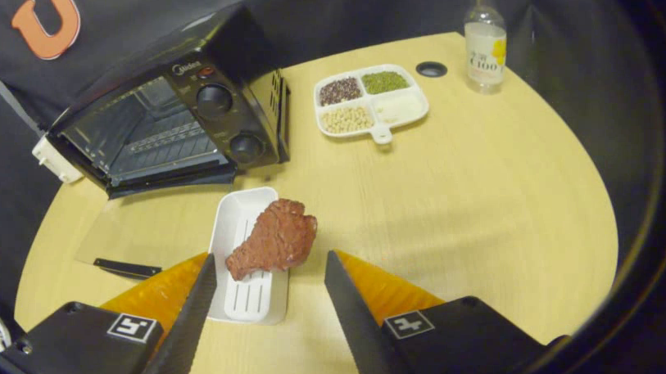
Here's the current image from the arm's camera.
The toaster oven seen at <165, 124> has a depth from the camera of 38.3 centimetres.
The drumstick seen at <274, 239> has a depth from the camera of 19.2 centimetres.
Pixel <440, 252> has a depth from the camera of 22.4 centimetres.
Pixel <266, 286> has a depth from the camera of 22.6 centimetres.
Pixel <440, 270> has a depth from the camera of 21.3 centimetres.
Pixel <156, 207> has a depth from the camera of 33.2 centimetres.
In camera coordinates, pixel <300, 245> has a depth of 18.2 centimetres.
